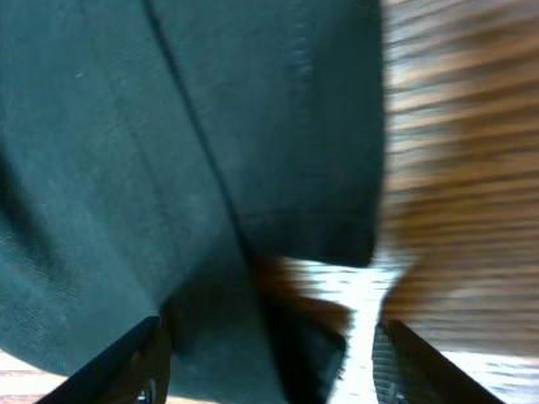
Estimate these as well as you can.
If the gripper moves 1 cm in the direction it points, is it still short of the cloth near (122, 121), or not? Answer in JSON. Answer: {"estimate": true}
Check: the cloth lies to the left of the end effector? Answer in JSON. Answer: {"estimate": true}
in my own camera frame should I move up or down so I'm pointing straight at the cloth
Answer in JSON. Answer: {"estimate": "up"}
